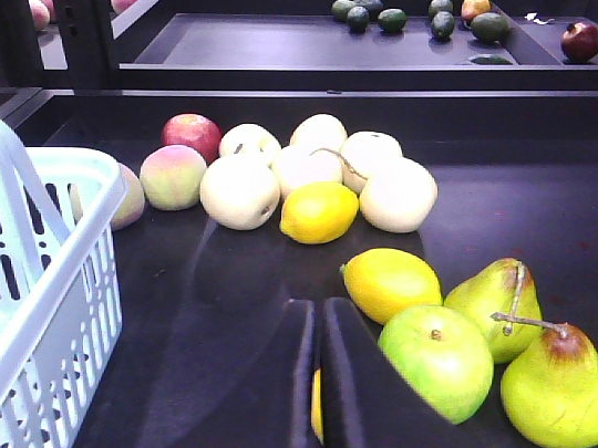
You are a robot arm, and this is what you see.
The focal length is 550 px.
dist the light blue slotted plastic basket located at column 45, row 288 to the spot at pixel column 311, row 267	30.4 cm
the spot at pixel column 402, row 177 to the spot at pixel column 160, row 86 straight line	48.3 cm
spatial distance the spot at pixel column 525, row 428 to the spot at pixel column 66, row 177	37.6 cm
